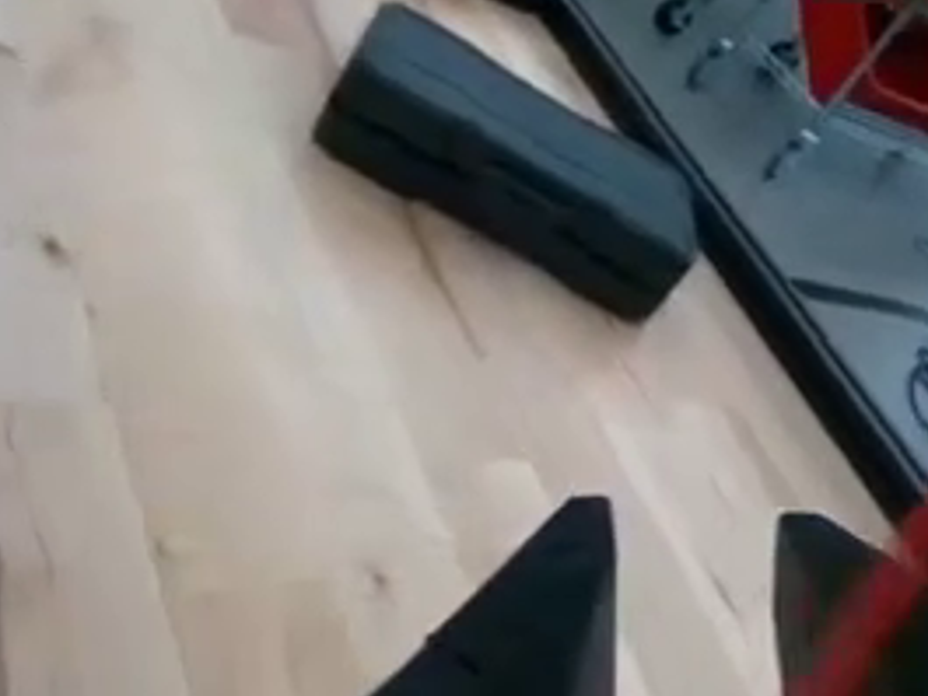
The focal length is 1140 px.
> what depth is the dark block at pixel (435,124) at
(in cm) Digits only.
42.9
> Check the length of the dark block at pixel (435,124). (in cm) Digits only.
15.2
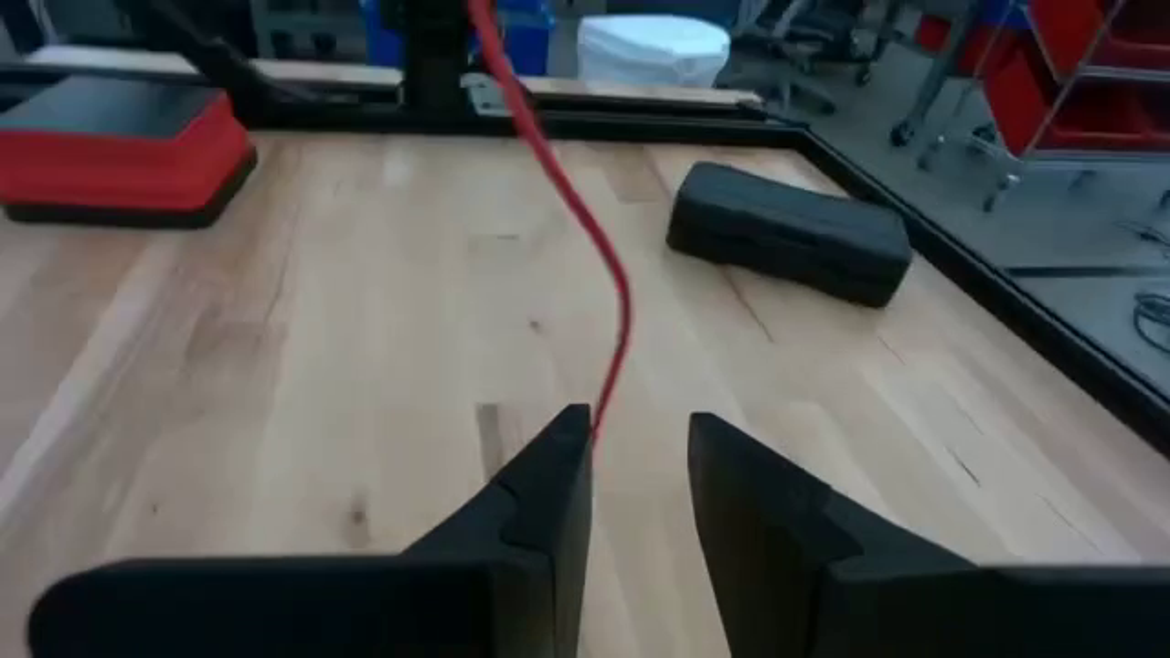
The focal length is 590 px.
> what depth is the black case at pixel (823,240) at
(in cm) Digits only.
38.4
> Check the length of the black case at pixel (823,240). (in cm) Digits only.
15.4
